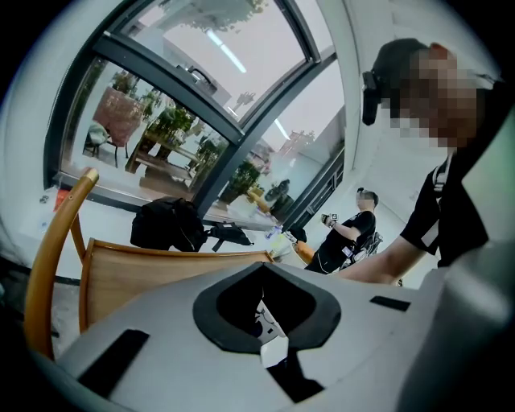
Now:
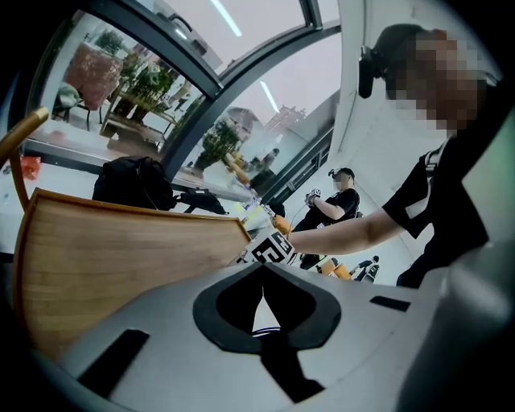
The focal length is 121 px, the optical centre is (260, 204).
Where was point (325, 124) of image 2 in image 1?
[335, 145]
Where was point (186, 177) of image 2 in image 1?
[213, 211]
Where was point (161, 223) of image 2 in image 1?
[209, 264]
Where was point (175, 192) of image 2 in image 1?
[205, 227]
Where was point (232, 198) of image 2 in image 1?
[255, 227]
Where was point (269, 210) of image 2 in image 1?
[291, 236]
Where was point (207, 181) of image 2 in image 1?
[231, 213]
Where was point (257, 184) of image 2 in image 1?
[275, 210]
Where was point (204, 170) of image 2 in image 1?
[229, 204]
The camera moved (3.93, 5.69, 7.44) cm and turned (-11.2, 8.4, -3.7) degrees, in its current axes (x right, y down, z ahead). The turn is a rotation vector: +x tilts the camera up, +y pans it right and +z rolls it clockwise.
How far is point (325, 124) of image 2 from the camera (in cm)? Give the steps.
Same point in image 1: (335, 145)
Lens distortion: too large to triangulate
Depth ≈ 157.7 cm
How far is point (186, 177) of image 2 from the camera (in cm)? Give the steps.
Same point in image 1: (213, 211)
Lens distortion: too large to triangulate
Depth ≈ 82.2 cm
